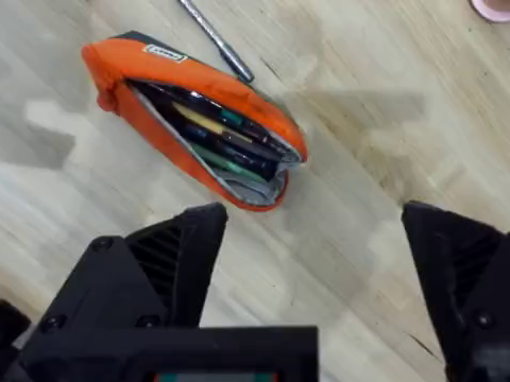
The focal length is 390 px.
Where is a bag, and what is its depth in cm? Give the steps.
Location: (197, 117)
Opposite edges: (89, 44), (287, 176)
Size in pixels = sqrt((287 - 89)^2 + (176 - 44)^2) = 238 px
Physical size ≈ 22.1 cm
Depth = focal length * physical size / size in pixels = 390 * 22.1 / 238 = 36.2 cm
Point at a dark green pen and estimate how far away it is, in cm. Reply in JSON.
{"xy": [227, 159], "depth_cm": 41.1}
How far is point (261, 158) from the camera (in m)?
0.414
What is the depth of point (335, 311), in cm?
49.4
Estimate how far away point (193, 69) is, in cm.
35.4
